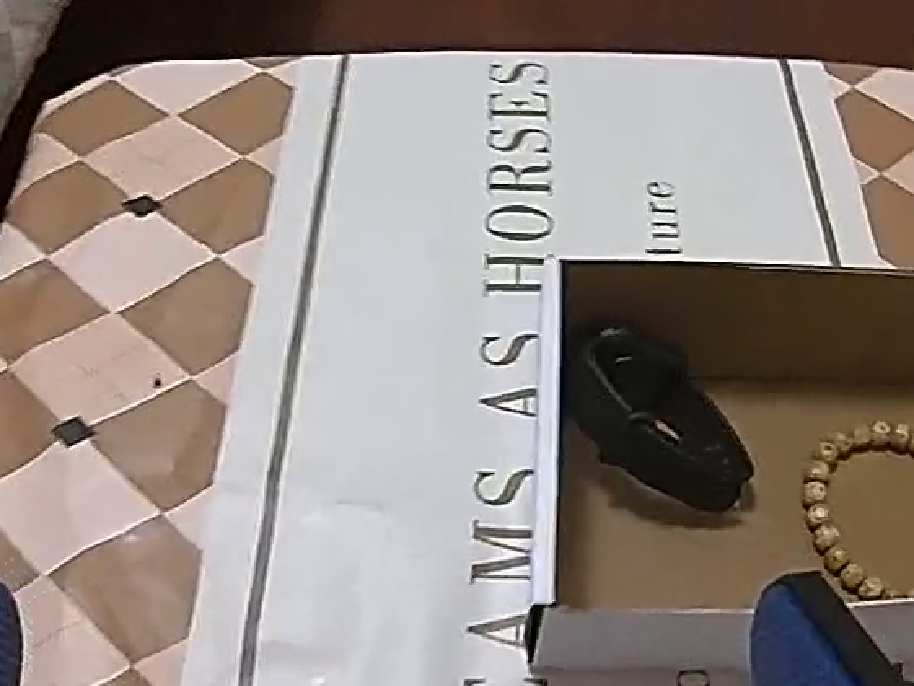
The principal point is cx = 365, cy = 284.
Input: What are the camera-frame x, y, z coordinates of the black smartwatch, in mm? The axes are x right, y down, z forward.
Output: [84, 42, 315]
